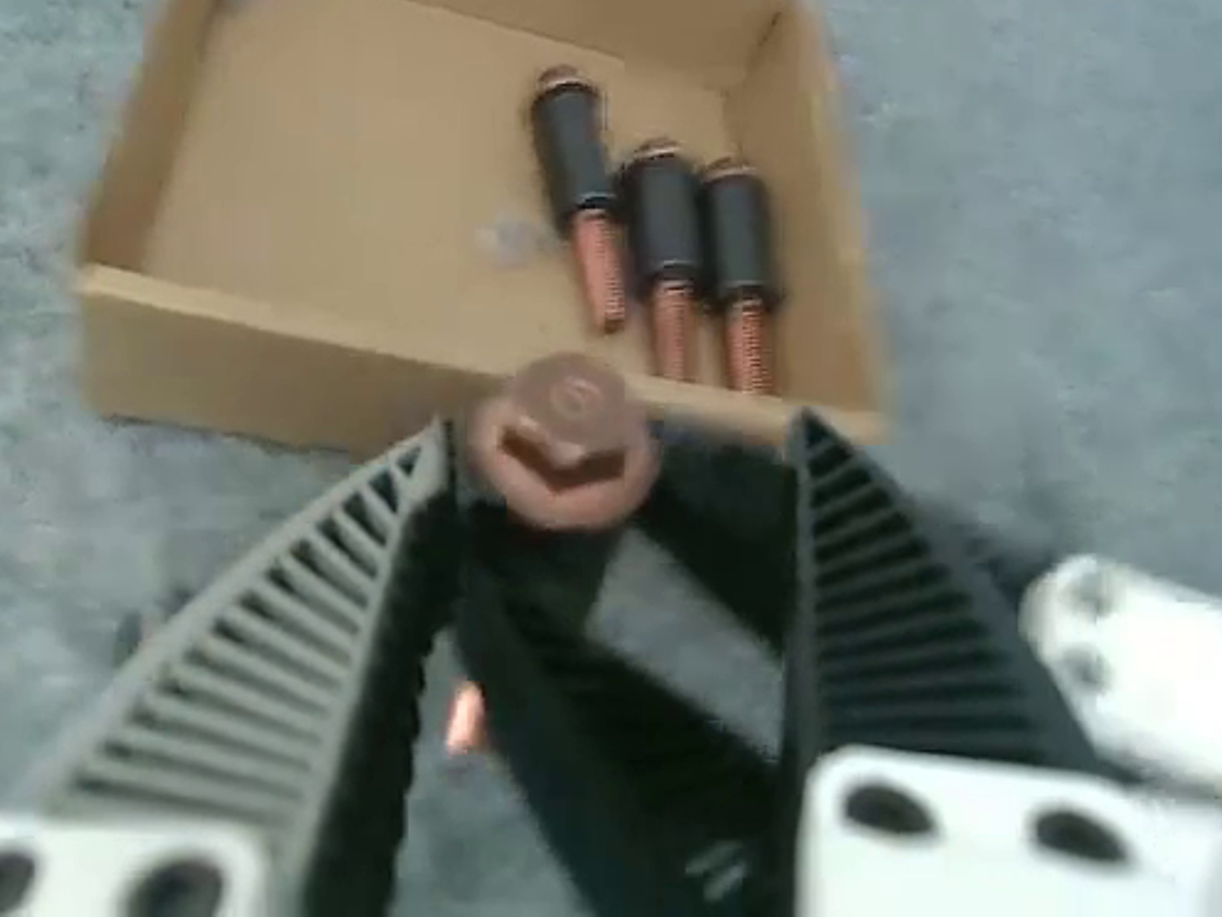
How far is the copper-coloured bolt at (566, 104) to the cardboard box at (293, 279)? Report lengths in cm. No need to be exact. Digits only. 10
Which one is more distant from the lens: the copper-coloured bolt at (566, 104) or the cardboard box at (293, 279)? copper-coloured bolt
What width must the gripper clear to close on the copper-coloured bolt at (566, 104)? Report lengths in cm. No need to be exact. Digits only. 2
